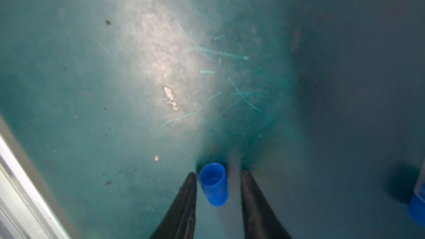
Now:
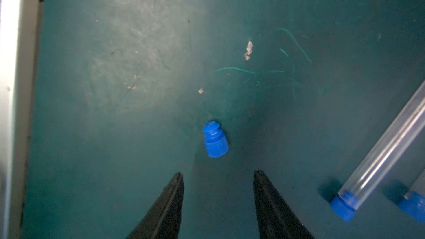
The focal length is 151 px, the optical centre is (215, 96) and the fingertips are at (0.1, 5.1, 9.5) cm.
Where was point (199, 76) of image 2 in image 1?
[147, 145]
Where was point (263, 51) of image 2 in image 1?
[183, 91]
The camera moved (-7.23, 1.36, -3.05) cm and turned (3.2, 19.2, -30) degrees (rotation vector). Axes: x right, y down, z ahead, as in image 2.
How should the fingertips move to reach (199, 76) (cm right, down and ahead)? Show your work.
Match in image 1: (147, 145)
Lens distortion: small
Corrected for the turn = (147, 145) rotated by (-3.2, -19.2, 30) degrees = (47, 101)
Disparity in x = 47 - 199 = -152 px
Pixels from centre = 47 - 215 = -168 px
Depth = (focal length * move right - pixels from centre * move ahead) / disparity = (151 * (-7.23) - (-168) * (-3.05)) / (-152) = (-1091.73 - 512.4) / (-152) = -1604.13 / (-152) = 10.6 cm
Right of the camera = (x - centre x) * depth / focal length = (199 - 215) * 10.6 / 151 = -1.1 cm
Down from the camera = (y - centre y) * depth / focal length = (76 - 96) * 10.6 / 151 = -1.4 cm
Offset = (right, down, depth) - fingertips = (-1.1, -1.4, 10.6) - (0.1, 5.1, 9.5) = (-1.2, -6.5, 1.1) cm
If I closed now, would that point be between the fingertips? no
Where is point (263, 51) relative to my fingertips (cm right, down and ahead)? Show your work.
Match in image 1: (183, 91)
Lens distortion: small
Corrected for the turn = (183, 91) rotated by (-3.2, -19.2, 30) degrees = (132, 67)
Disparity in x = 132 - 263 = -131 px
Pixels from centre = 132 - 215 = -83 px
Depth = (focal length * move right - pixels from centre * move ahead) / disparity = (151 * (-7.23) - (-83) * (-3.05)) / (-131) = (-1091.73 - 253.15) / (-131) = -1344.88 / (-131) = 10.3 cm
Right of the camera ~ 3.2 cm
Down from the camera ~ -2.8 cm
Offset = (right, down, depth) - fingertips = (3.2, -2.8, 10.3) - (0.1, 5.1, 9.5) = (3.1, -7.9, 0.8) cm
If I closed now, would that point be between the fingertips? no
